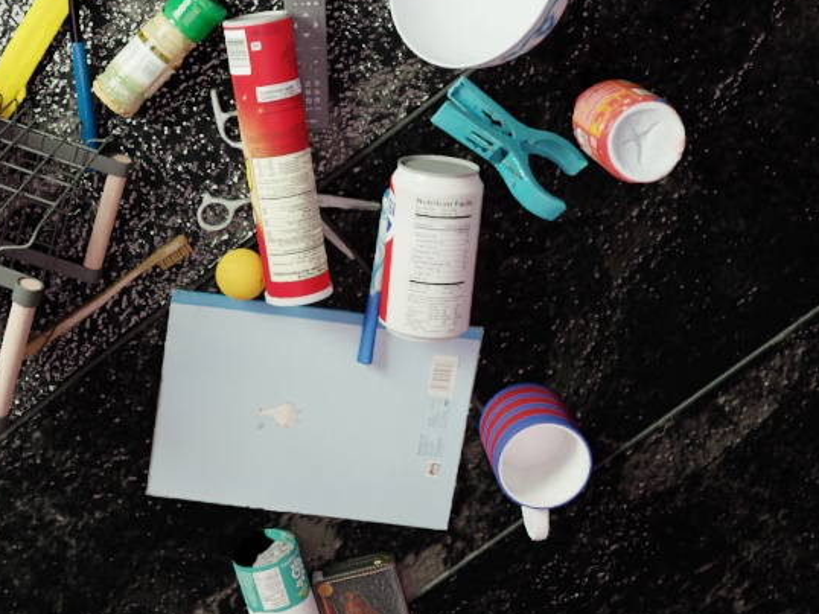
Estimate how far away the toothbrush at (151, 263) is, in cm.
110.3
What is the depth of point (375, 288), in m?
1.093
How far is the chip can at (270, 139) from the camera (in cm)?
104.5
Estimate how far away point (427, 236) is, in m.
1.034
